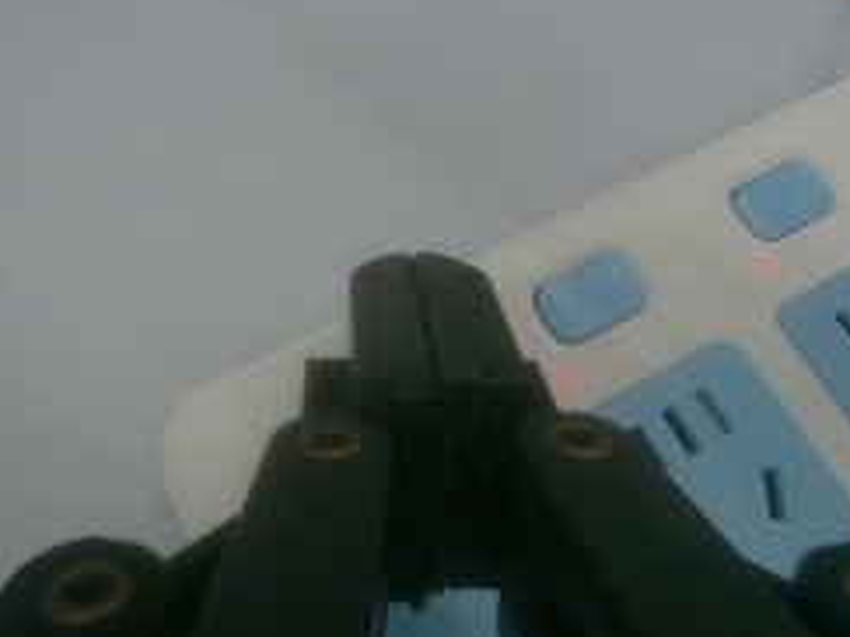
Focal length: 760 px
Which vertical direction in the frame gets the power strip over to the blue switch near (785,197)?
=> up
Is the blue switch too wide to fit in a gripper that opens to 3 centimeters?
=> No
